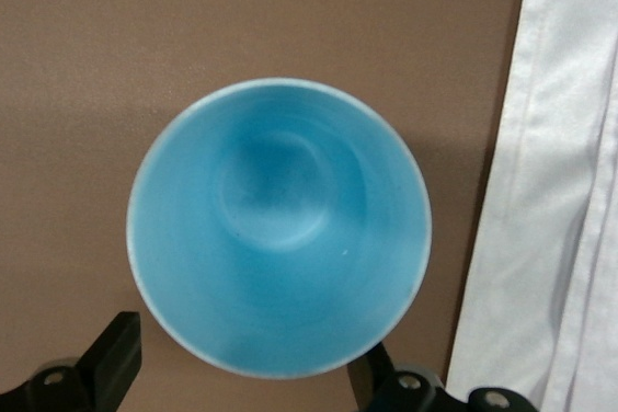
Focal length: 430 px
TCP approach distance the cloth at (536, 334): 2.8 centimeters
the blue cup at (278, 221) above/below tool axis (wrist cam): 4.1 centimeters up
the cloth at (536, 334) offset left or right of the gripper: 13.2 centimeters to the right
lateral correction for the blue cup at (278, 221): right
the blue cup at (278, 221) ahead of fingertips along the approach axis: 2.8 centimeters
